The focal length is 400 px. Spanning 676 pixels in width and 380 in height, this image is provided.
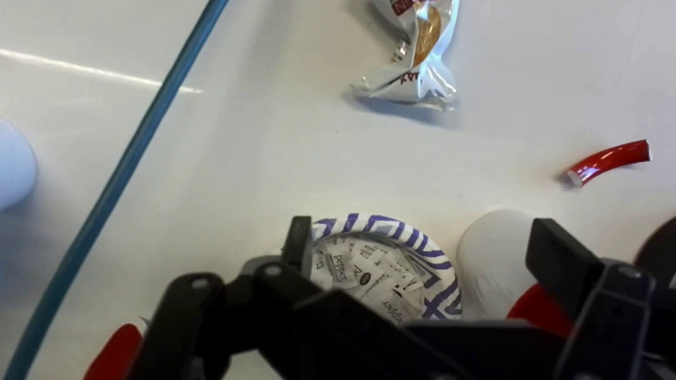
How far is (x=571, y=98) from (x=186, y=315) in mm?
285

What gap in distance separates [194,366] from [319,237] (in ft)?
0.62

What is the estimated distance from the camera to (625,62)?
0.27 m

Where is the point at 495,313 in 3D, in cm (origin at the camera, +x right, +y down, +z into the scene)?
(8.7, 6.8, 22.2)

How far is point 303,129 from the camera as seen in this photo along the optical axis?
28.7 cm

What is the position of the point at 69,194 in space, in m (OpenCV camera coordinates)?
(-0.200, 0.004, 0.303)

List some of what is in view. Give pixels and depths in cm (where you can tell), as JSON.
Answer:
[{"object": "wrapped snack", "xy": [423, 51], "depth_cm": 25.2}, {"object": "blue-green cable", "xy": [130, 161]}, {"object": "counter", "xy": [511, 128], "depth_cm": 28.5}, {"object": "zigzag-patterned bowl", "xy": [430, 253], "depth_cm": 27.1}]

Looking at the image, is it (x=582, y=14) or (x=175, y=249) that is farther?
(x=175, y=249)

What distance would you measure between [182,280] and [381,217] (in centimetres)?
17.5

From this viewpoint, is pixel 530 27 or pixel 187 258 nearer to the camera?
pixel 530 27

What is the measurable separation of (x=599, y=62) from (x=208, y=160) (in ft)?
0.92

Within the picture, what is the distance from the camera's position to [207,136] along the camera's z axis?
29.0 cm

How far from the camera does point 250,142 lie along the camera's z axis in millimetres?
290

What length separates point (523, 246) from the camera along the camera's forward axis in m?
0.24

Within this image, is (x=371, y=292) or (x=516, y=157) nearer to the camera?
(x=516, y=157)

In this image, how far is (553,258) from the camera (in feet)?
0.46

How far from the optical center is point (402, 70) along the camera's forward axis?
0.25m

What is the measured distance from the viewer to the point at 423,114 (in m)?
0.28
